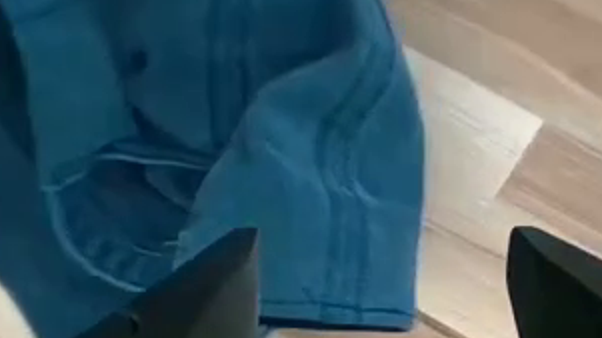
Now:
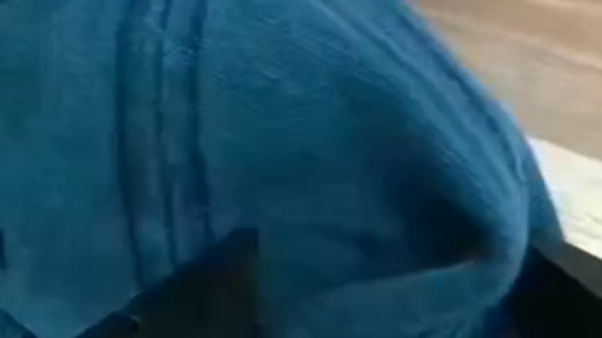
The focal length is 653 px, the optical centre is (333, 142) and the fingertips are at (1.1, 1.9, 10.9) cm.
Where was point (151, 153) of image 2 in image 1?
[225, 2]
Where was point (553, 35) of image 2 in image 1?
[442, 4]
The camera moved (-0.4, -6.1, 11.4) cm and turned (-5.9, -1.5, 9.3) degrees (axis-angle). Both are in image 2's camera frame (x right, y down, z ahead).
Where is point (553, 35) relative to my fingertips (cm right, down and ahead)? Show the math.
Match in image 1: (442, 4)
Lens distortion: small
Without the rotation = (442, 4) rotated by (5.9, 1.5, -9.3) degrees = (433, -87)
Disparity in y = -87 - 35 = -122 px
Pixels from centre = -87 - 142 = -229 px
Depth = (focal length * move down - pixels from centre * move ahead) / disparity = (653 * (-6.1) - (-229) * 11.4) / (-122) = (-3983.3 - (-2610.6)) / (-122) = -1372.7 / (-122) = 11.3 cm
Right of the camera = (x - centre x) * depth / focal length = (553 - 333) * 11.3 / 653 = 3.8 cm
Down from the camera = (y - centre y) * depth / focal length = (35 - 142) * 11.3 / 653 = -1.9 cm
From the fingertips = (right, down, depth) - fingertips = (3.8, -1.9, 11.3) - (1.1, 1.9, 10.9) = (2.7, -3.8, 0.4) cm
Between the fingers? no
